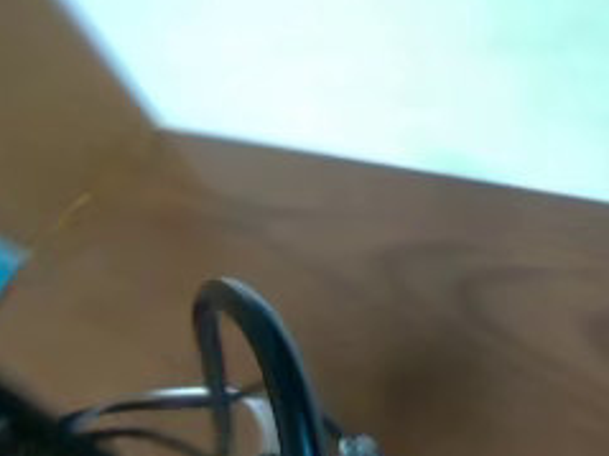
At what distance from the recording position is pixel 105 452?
38.9 cm

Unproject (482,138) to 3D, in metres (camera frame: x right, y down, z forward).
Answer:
(0.140, -0.070, 0.653)

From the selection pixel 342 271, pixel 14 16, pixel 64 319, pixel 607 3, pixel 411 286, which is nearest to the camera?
pixel 607 3

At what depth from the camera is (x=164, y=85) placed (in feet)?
3.301

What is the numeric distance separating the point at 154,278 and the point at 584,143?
46.3 cm

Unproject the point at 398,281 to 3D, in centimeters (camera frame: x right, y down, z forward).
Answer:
(7.6, 4.3, 66.6)

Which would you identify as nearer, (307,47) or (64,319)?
(307,47)

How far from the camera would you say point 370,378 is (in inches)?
23.86

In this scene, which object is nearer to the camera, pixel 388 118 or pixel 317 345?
pixel 317 345

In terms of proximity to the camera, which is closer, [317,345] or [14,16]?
[317,345]

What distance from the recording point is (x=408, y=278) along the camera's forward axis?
2.171 feet

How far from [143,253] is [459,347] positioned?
0.432 metres

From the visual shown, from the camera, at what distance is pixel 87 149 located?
1.061 meters

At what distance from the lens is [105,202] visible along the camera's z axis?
1050 mm

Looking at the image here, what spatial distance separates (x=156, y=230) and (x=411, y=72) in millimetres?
393

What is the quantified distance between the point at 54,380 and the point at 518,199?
1.570 feet

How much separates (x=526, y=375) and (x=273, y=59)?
0.391m

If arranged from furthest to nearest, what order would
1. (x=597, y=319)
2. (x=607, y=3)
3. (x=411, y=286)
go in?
1. (x=411, y=286)
2. (x=597, y=319)
3. (x=607, y=3)

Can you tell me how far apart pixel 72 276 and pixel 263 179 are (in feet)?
0.849

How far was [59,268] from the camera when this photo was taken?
3.215ft

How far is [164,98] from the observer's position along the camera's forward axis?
1.035m

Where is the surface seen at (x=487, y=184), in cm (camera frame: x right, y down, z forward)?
(15.4, -3.6, 69.6)

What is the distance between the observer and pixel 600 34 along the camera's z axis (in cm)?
49.6
